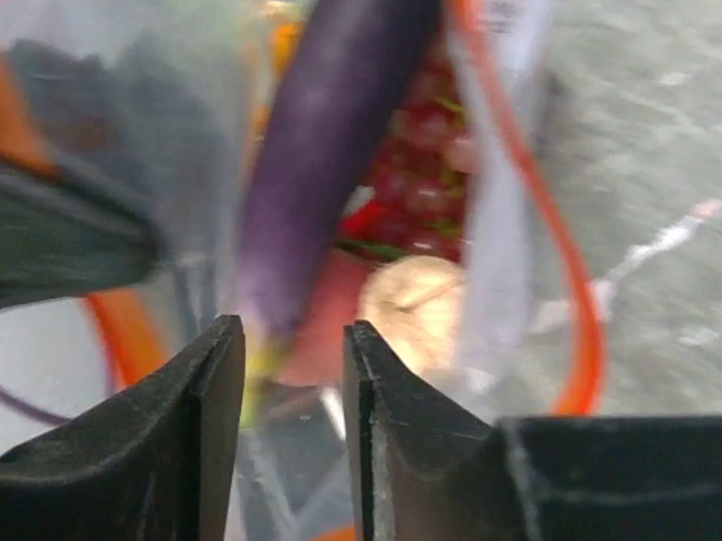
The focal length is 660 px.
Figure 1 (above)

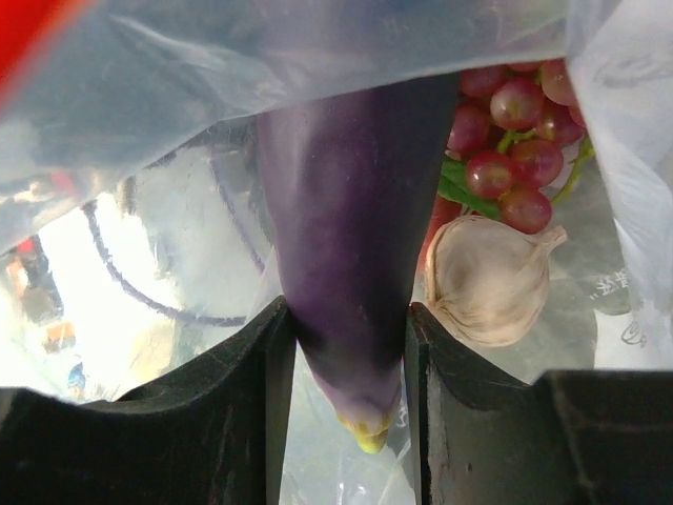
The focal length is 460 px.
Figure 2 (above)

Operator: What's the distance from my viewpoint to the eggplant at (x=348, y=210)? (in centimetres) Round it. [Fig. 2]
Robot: 10 cm.
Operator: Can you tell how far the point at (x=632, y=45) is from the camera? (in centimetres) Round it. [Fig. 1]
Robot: Approximately 27 cm.
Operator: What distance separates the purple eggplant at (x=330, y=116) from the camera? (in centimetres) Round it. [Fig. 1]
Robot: I'd say 21 cm.
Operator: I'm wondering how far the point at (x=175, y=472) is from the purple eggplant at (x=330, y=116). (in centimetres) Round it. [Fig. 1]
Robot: Straight line: 16 cm.
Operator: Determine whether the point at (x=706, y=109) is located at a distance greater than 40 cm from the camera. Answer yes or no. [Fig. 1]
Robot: no
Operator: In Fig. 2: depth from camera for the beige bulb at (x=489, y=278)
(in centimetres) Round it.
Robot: Roughly 17 cm.
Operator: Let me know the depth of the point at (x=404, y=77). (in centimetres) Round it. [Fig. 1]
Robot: The point at (x=404, y=77) sits about 22 cm away.
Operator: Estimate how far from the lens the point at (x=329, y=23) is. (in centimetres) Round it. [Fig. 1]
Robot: Roughly 21 cm.
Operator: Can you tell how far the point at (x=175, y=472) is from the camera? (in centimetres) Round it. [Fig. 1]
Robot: I'd estimate 8 cm.
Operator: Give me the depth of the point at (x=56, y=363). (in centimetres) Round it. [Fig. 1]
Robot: The point at (x=56, y=363) sits about 52 cm away.
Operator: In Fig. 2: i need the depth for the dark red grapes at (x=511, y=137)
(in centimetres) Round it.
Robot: Maybe 18 cm.
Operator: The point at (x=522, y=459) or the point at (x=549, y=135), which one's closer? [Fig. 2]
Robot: It looks like the point at (x=522, y=459) is nearer.
